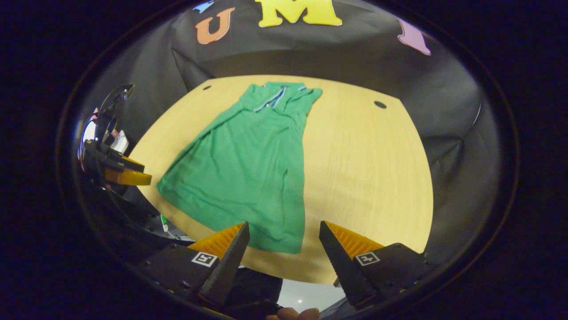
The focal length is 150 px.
Between the spot at pixel (231, 119) and the spot at pixel (266, 266), the one that lies farther from the camera is the spot at pixel (231, 119).
